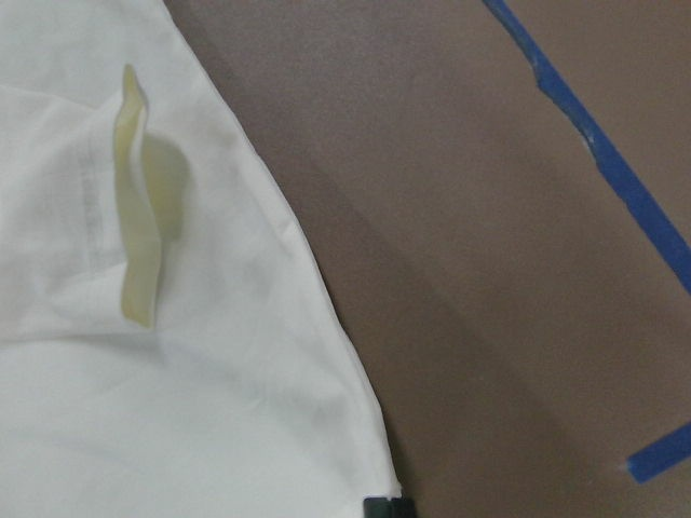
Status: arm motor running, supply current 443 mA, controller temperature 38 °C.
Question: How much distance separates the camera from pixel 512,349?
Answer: Pixel 512,349 sits about 196 millimeters away.

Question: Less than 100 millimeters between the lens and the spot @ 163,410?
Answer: No

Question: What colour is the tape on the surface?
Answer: Blue

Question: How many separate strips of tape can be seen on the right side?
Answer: Two separate strips of tape can be seen.

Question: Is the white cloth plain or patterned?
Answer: The white cloth is plain, with no printed pattern on it.

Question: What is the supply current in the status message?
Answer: The supply current is 443 mA.

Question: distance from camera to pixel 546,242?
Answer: 197 millimeters, roughly.

